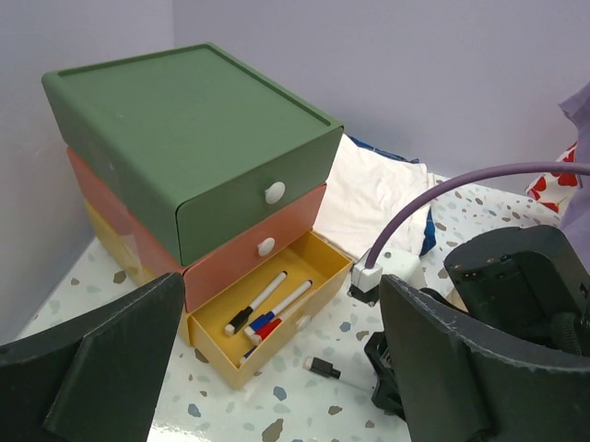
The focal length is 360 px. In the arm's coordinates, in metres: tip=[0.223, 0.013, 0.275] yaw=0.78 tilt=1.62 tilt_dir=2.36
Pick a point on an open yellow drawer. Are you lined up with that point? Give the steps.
Open yellow drawer: pixel (318, 262)
Spot straight below the gripper: (268, 339)
Error right in the image ≈ 0.075 m
Error up in the image ≈ 0.209 m
Image right, in the arm's axes = (cos(yaw), sin(yaw)) = (cos(0.78), sin(0.78)) = (0.711, 0.703)
Image up, in the arm's axes = (-sin(yaw), cos(yaw)) = (-0.703, 0.711)
Move = error right × image right + error up × image up = 0.075 × (0.711, 0.703) + 0.209 × (-0.703, 0.711) = (-0.094, 0.201) m
New position = tip + move = (0.223, 0.013) + (-0.094, 0.201) = (0.129, 0.214) m
Length of the move = √((-0.094)² + 0.201²) = 0.222 m
Lined up (within 0.02 m)? 0.222 ≥ 0.02, so no
